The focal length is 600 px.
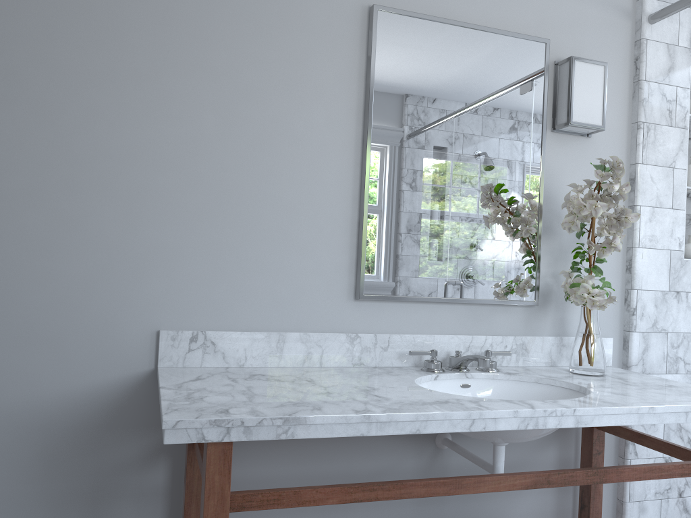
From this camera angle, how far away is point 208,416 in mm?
1222

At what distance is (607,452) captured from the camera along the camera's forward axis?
230 cm

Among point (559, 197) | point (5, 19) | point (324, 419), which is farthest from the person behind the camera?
point (559, 197)

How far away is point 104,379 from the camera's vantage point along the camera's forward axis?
1.74 m

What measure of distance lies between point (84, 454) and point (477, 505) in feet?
4.32

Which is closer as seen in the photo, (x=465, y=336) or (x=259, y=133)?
(x=259, y=133)

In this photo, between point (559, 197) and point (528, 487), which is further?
point (559, 197)

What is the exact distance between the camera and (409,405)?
1.42m

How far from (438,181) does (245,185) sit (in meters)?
0.66

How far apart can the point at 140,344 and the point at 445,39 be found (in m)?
1.42

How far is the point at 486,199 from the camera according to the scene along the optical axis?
6.92 ft

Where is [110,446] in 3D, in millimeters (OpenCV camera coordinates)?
(-684, 547, 1741)

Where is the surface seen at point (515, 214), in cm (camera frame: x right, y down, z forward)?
(61, -16, 214)

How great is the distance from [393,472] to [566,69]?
5.11ft

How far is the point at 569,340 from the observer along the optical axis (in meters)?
2.22

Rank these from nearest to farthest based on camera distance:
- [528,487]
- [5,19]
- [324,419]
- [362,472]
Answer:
[324,419] → [528,487] → [5,19] → [362,472]

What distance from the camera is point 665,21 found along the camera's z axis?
5822 mm

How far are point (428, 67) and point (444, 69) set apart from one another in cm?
6

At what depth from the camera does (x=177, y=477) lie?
70.9 inches

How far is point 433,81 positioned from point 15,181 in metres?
1.34

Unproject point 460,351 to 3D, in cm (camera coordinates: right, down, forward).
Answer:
(38, 31, 200)

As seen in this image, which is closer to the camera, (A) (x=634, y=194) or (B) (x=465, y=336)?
(B) (x=465, y=336)

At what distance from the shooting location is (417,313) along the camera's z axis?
205 cm
